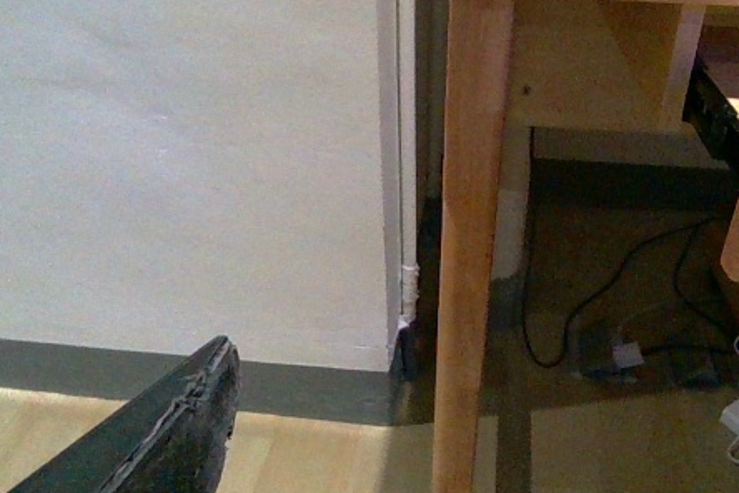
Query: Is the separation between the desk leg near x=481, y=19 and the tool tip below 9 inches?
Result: nope
